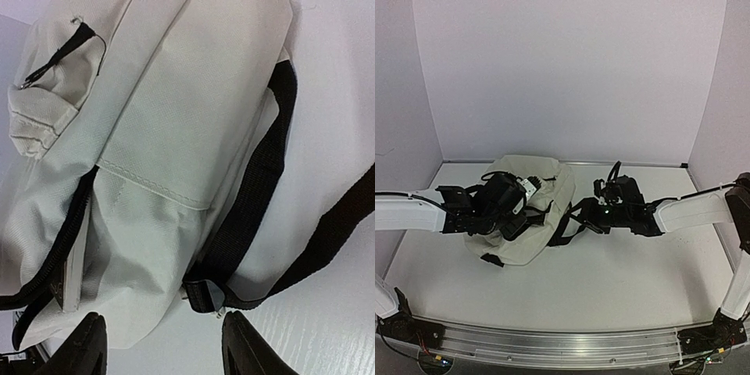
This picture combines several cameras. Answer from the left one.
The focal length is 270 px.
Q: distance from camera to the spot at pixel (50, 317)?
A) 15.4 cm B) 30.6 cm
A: A
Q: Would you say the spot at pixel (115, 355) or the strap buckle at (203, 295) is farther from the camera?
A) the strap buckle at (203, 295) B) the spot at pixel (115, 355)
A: B
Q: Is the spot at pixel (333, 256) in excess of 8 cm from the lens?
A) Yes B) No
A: A
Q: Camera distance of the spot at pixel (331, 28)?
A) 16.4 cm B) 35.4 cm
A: A
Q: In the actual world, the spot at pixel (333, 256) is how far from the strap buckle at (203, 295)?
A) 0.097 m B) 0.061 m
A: A
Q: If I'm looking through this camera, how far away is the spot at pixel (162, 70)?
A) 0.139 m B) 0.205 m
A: A
